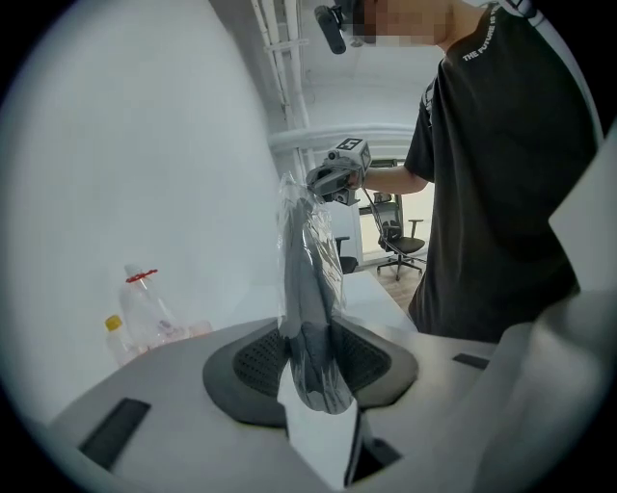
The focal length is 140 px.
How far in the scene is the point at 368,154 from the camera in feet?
0.967

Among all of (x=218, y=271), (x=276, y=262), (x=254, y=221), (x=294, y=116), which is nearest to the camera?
(x=218, y=271)

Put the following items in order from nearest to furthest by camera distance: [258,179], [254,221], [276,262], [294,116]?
1. [254,221]
2. [258,179]
3. [276,262]
4. [294,116]

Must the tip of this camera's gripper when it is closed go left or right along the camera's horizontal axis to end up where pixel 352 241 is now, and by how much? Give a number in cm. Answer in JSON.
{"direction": "right", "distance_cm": 68.4}

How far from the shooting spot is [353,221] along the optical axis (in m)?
2.241

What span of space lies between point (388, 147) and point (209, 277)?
2.966 metres

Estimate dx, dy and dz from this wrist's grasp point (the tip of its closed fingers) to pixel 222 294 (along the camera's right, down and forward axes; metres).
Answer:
(-0.318, 0.119, 0.352)

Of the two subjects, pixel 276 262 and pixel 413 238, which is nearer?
pixel 276 262

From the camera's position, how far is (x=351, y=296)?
505 millimetres

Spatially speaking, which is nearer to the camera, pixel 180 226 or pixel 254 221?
pixel 180 226

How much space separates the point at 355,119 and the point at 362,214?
154.0 cm

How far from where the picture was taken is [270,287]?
67.7 cm

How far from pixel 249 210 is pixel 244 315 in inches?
23.71

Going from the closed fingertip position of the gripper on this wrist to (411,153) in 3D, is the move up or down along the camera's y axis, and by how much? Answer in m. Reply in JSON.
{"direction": "up", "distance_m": 0.334}

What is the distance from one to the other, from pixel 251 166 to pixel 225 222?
0.618 metres

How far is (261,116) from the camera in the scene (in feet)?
4.483

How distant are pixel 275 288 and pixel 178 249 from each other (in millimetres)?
445

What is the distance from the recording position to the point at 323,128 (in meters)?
1.572

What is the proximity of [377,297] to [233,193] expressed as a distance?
78.0cm

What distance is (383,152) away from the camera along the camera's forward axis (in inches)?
82.26

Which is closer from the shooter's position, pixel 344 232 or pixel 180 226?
pixel 180 226

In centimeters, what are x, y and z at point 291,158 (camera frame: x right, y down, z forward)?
(-27.8, -140.4, 210.8)

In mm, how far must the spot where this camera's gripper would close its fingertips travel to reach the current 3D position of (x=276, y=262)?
1202

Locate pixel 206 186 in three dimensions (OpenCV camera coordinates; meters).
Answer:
(-0.368, -0.216, 0.440)

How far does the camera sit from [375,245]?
2.591 metres

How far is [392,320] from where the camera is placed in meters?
0.351

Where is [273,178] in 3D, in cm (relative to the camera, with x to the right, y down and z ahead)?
(-44.9, -85.2, 170.7)
